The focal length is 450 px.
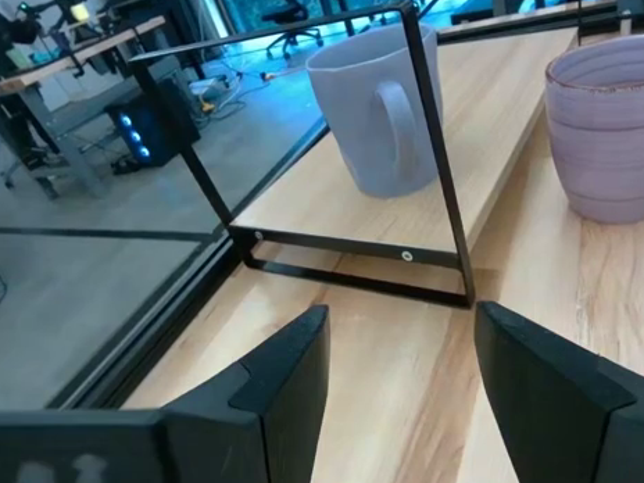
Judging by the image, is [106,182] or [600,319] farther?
[106,182]

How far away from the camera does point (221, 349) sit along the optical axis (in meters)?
0.323

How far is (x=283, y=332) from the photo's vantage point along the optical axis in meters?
0.088

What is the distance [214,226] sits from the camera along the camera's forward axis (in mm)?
2271

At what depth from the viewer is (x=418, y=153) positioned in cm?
28.9

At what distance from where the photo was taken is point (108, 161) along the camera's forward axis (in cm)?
329.3

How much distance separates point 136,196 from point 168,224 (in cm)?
60.2

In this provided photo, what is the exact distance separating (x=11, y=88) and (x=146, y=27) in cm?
97.7

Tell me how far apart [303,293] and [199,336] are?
0.274 ft

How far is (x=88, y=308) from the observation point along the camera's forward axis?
6.717 ft

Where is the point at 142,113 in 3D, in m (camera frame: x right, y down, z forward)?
(-1.156, -0.831, 3.001)

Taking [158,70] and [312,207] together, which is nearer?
[312,207]

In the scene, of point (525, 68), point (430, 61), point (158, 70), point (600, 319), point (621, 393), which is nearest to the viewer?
point (621, 393)

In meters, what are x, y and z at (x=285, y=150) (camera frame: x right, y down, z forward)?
(-0.219, -0.556, 2.783)

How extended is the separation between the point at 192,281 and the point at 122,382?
94mm

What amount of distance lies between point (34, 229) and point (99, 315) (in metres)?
1.438

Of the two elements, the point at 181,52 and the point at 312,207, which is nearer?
the point at 181,52

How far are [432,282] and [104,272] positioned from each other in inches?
89.06

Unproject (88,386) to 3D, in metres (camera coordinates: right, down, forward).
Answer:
(-0.155, 0.096, 0.309)

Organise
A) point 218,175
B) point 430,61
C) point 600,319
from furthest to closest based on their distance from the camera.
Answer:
point 218,175 > point 430,61 > point 600,319

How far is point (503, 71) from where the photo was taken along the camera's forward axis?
447mm

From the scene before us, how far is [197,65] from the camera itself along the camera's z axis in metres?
4.106

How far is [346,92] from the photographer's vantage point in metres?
0.277
